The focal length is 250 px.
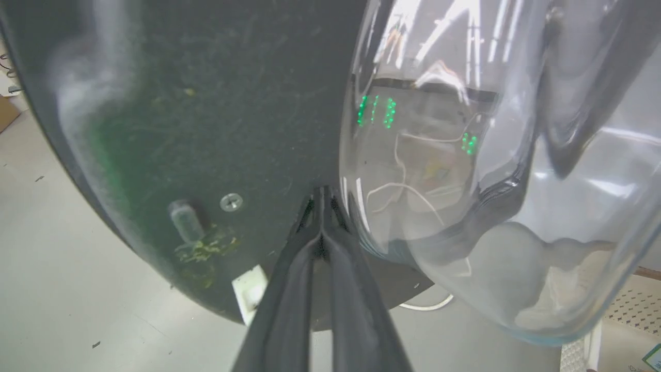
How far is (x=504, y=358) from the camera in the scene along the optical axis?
1.414 feet

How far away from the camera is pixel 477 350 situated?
451 millimetres

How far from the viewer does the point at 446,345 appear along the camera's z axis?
1.542 feet

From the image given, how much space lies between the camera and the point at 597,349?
0.300 m

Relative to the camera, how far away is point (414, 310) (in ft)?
1.728

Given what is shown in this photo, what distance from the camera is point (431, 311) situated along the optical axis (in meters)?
0.515

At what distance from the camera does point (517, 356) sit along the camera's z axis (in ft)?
1.405

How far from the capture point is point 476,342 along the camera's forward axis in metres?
0.460
